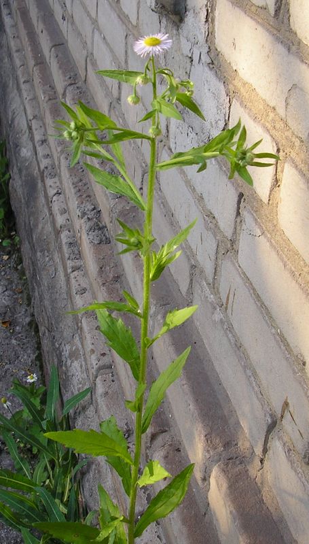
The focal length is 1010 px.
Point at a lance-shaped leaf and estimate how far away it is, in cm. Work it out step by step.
Location: (89, 443)
Edge pixels: (46, 432), (130, 455)
Span in the image = √((130 - 46)² + (455 - 432)²) = 87 px
Physical span ≈ 5.7 cm
Distance from the camera = focal length × physical span / span in the image = 1010 × 5.7 / 87 = 66.2 cm
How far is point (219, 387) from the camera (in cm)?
78.8
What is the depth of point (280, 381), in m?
0.671
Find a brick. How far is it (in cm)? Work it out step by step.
Location: (231, 368)
Edge pixels: (193, 278), (261, 455)
Span in the image = √((261 - 193)² + (455 - 278)²) = 190 px
Physical span ≈ 14.1 cm
Distance from the camera = focal length × physical span / span in the image = 1010 × 14.1 / 190 = 75.0 cm
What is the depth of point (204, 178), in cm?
77.8
